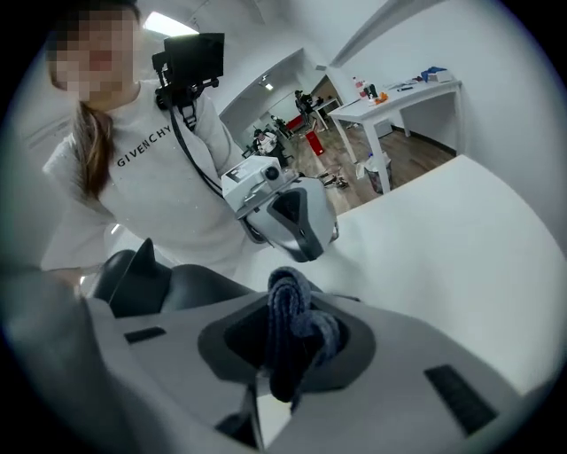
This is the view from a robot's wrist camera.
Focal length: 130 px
| the surface at column 267, row 208 camera range | 147 mm. |
| the surface at column 287, row 184 depth value | 170 mm. |
| the surface at column 346, row 204 or the surface at column 326, row 282 in front | The surface at column 326, row 282. |
| far object the surface at column 268, row 135 vs the surface at column 361, row 190 | The surface at column 268, row 135. |
| the surface at column 360, row 174 distance from lens | 1061 mm. |
